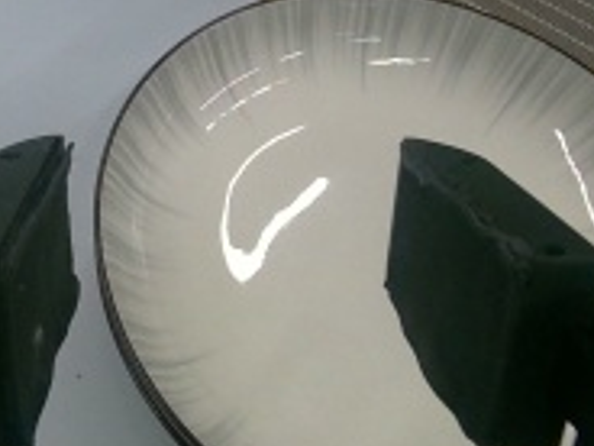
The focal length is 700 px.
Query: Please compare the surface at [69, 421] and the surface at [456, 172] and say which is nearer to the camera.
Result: The surface at [456, 172].
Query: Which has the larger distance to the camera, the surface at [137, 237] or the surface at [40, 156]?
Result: The surface at [137, 237].
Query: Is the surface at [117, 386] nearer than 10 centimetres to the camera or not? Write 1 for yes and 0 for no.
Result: 0
